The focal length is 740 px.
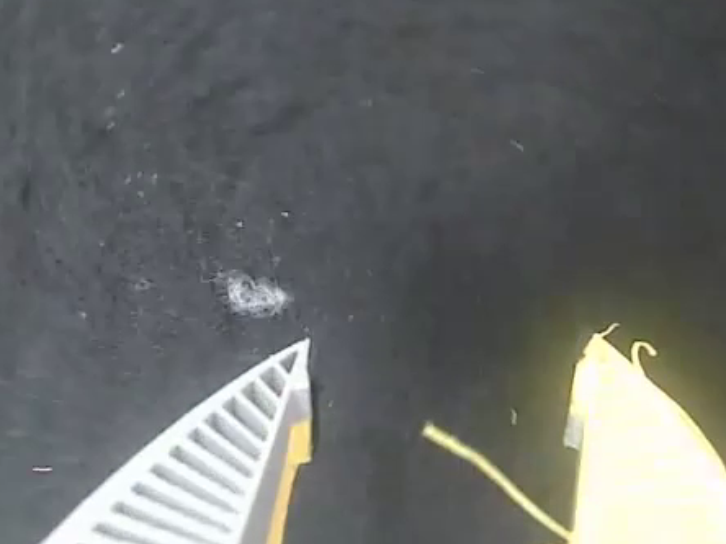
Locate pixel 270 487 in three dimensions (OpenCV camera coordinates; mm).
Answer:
(-13, 30, 104)

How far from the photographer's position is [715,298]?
16.6 centimetres

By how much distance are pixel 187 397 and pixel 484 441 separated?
0.07 m

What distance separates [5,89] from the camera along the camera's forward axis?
162mm

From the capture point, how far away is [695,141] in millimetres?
165

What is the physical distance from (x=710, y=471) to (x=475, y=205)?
0.08 m

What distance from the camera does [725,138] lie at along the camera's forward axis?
0.17 m

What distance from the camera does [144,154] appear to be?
6.41 inches

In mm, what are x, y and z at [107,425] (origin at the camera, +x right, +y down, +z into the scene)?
(-55, 33, 164)

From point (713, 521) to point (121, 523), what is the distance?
70 millimetres

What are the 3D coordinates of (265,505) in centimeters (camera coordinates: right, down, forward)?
(-1.3, 3.1, 10.1)

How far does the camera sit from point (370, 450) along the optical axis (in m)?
0.17

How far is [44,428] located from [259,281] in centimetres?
5.5

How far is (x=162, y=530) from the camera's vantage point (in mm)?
90

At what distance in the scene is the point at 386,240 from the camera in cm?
16.4

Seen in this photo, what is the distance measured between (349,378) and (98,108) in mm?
79

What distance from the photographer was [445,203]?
16.4 cm

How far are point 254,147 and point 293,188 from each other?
0.040ft
